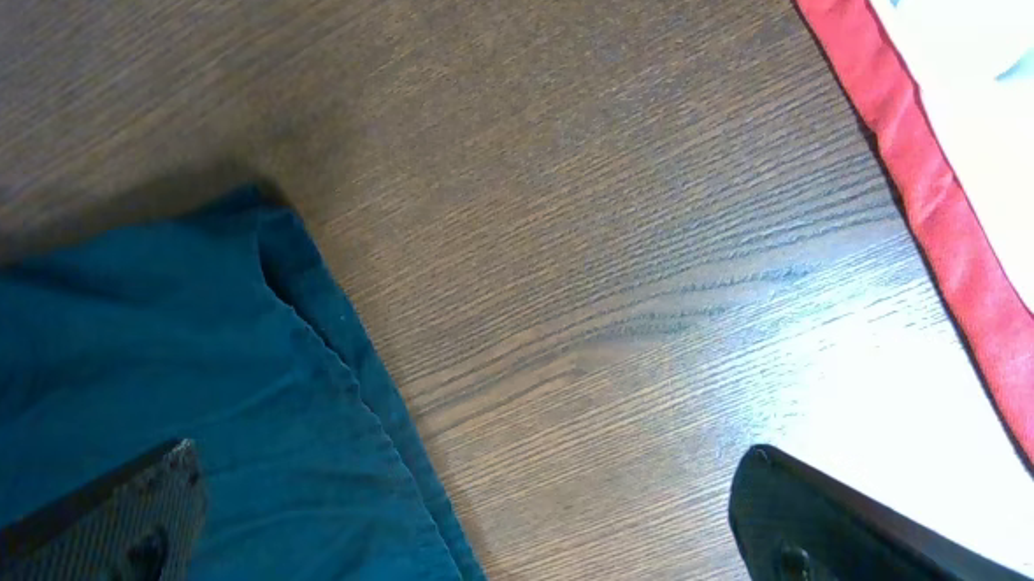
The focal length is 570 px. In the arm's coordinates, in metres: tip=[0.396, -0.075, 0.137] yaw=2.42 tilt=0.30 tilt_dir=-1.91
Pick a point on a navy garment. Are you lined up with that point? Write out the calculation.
Navy garment: at (169, 332)
Spot straight below the gripper: (509, 294)
Gap right in the picture ≈ -0.156 m
Gap up in the picture ≈ -0.024 m
Picture right, in the arm's axes = (cos(yaw), sin(yaw)) = (cos(2.42), sin(2.42)) = (-0.751, 0.661)
Picture up, in the arm's axes = (-sin(yaw), cos(yaw)) = (-0.661, -0.751)
Move = gap right · picture right + gap up · picture up = -0.156 · (-0.751, 0.661) + (-0.024) · (-0.661, -0.751) = (0.133, -0.085) m
Goal = tip + move = (0.396, -0.075) + (0.133, -0.085) = (0.529, -0.160) m
Distance to move = √(0.133² + (-0.085)²) = 0.158 m
Lined up (within 0.02 m)? 0.158 ≥ 0.02, so no
